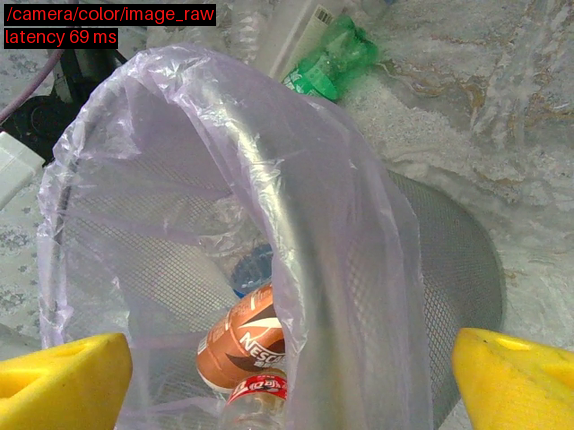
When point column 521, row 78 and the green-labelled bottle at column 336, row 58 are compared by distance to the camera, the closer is point column 521, row 78.
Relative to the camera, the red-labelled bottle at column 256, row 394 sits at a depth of twenty-three centimetres.
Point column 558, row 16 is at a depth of twenty-eight centimetres.
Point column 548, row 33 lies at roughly twenty-eight centimetres from the camera.
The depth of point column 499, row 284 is twenty-nine centimetres.
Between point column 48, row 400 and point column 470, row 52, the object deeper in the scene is point column 470, row 52.
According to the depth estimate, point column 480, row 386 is eight centimetres from the camera.
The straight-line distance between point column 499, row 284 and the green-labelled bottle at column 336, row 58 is twenty-seven centimetres.
